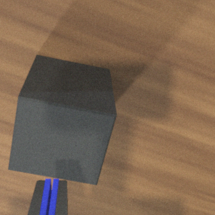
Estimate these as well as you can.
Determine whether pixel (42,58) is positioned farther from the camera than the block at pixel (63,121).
Yes.
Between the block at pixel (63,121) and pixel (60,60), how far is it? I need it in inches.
1.9 inches.
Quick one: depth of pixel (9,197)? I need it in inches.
8.0 inches.
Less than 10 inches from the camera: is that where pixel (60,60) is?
Yes.
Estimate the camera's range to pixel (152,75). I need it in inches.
6.7 inches.
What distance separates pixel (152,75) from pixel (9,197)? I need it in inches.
4.4 inches.
